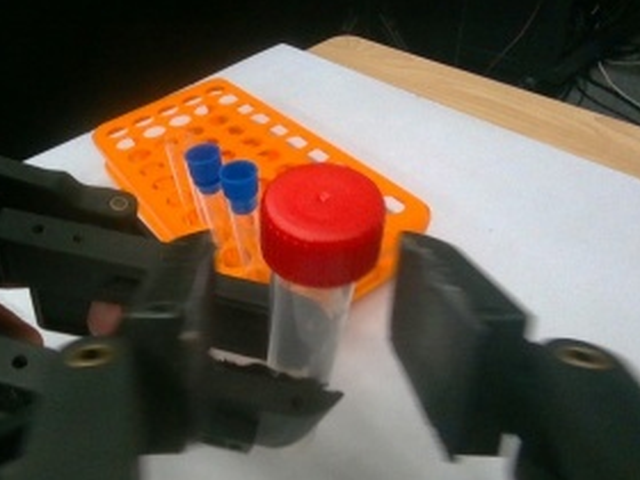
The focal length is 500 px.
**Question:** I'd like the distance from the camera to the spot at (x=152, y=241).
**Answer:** 12.8 cm.

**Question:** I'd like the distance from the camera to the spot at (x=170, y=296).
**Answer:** 7.6 cm.

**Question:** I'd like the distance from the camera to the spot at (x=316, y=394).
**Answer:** 11.1 cm.

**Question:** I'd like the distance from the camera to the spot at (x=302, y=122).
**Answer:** 45.1 cm.

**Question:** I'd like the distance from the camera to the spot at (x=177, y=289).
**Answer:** 7.8 cm.

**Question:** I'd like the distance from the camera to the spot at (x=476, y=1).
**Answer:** 141.1 cm.

